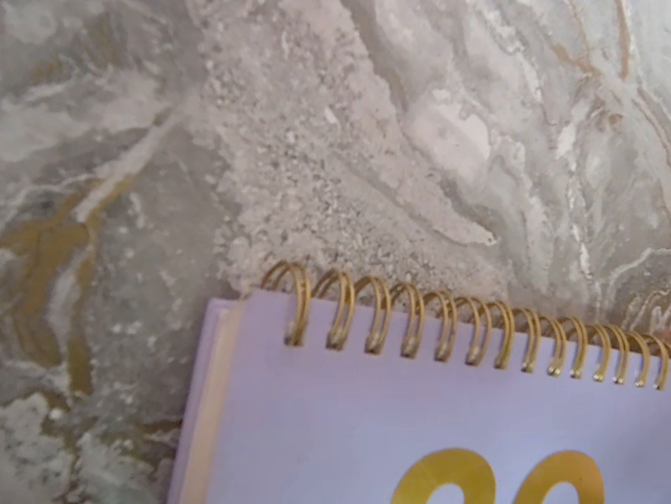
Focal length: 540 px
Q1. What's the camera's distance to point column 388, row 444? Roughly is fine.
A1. 108 millimeters.

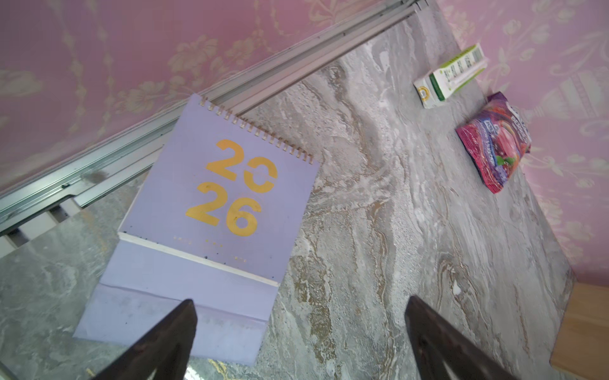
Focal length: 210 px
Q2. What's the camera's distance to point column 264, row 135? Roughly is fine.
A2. 234 millimeters.

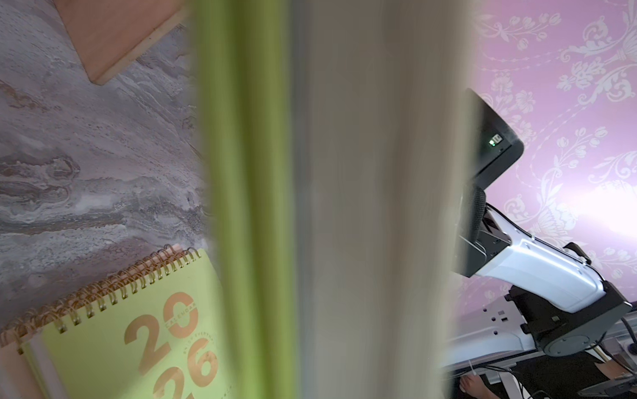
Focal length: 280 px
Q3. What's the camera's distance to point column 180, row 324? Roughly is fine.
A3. 238 millimeters.

